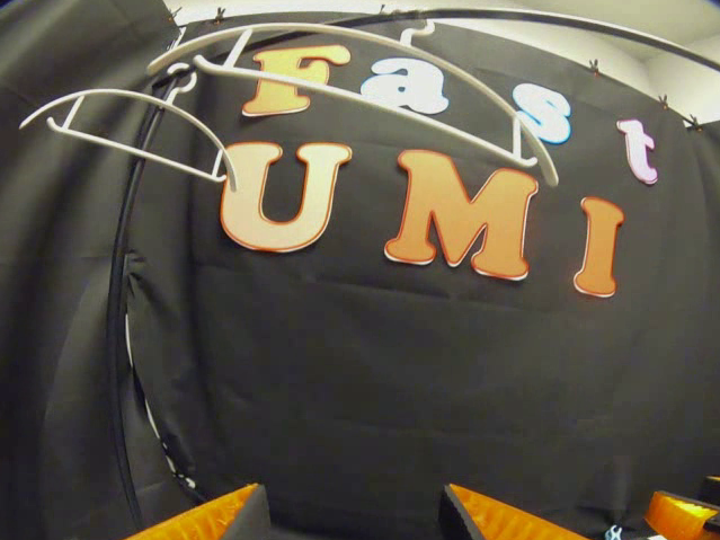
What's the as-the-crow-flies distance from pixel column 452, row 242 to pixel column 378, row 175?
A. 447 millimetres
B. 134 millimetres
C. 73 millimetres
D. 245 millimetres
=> D
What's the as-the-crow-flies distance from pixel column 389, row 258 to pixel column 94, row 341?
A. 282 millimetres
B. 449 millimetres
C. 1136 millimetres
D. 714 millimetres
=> D
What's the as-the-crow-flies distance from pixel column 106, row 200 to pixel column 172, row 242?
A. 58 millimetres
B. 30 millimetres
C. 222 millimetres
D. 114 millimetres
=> C
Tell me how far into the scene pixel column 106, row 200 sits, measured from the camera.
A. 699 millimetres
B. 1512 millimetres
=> A
